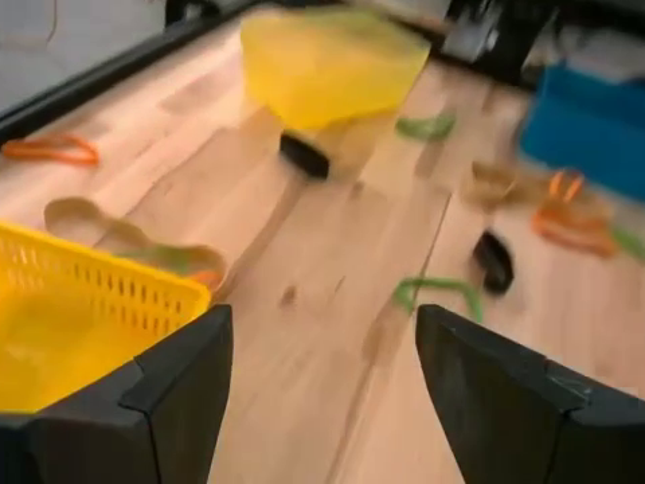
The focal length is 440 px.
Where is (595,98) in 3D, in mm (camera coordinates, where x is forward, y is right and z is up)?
(547, 327, 172)

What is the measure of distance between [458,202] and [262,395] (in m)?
0.271

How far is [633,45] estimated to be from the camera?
2.158 ft

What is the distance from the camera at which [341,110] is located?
1.567 ft

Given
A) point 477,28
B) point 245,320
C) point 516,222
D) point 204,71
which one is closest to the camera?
point 245,320

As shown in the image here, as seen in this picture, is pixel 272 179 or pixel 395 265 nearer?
pixel 395 265

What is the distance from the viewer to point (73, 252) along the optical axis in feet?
0.760

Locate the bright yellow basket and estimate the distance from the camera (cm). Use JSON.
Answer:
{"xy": [16, 323], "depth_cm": 25.1}

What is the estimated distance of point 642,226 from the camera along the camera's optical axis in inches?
18.18

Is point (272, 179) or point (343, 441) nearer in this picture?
point (343, 441)

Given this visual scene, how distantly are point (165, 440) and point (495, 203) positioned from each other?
0.427 meters

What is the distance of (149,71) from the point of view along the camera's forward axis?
0.478m

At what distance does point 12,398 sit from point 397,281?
263mm

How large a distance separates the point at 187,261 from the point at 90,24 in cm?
262.2

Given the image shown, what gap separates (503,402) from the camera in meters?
0.074

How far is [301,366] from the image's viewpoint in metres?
0.278

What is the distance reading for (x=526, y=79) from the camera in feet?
2.035

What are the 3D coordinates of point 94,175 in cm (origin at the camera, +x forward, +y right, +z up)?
(35.3, -19.3, 5.6)
